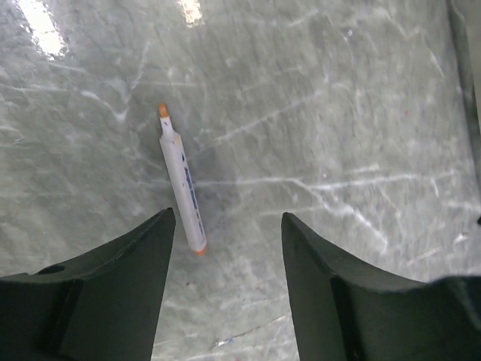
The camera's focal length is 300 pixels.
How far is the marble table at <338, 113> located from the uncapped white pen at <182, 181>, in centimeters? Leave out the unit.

11.9

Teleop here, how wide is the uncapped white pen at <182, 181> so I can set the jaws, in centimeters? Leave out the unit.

1.3

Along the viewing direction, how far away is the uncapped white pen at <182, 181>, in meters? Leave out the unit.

0.193

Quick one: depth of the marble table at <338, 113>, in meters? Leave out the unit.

0.209

